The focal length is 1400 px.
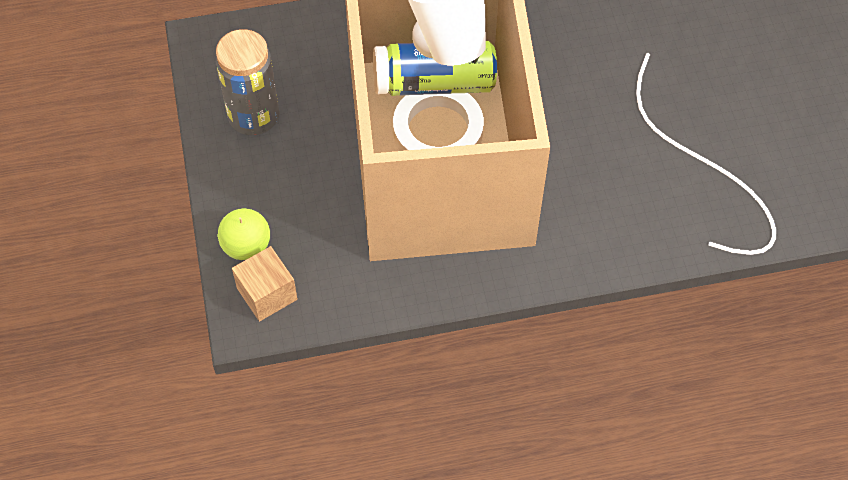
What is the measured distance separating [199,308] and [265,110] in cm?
99.5

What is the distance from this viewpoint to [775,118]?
5.814 feet

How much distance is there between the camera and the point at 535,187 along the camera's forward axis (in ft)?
5.12

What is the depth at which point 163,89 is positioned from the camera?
9.453 feet

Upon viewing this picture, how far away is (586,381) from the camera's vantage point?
2570 millimetres

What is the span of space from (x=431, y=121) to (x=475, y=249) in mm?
192

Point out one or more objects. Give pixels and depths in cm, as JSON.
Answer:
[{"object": "block", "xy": [265, 283], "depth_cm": 160.0}]

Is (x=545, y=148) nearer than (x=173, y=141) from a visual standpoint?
Yes

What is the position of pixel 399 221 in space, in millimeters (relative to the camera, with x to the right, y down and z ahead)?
(-28, -21, 1596)

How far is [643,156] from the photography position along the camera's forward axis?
1.74 metres

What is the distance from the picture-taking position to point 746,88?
70.64 inches

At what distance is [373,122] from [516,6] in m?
0.28

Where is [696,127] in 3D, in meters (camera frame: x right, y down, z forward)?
(0.344, -0.142, 1.765)

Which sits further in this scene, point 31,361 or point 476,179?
point 31,361

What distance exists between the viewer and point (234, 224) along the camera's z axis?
1.63 m

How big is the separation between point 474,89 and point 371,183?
0.895 ft

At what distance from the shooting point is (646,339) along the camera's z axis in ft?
8.57

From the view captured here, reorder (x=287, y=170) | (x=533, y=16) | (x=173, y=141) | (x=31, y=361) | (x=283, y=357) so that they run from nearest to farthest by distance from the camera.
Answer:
(x=283, y=357) < (x=287, y=170) < (x=533, y=16) < (x=31, y=361) < (x=173, y=141)
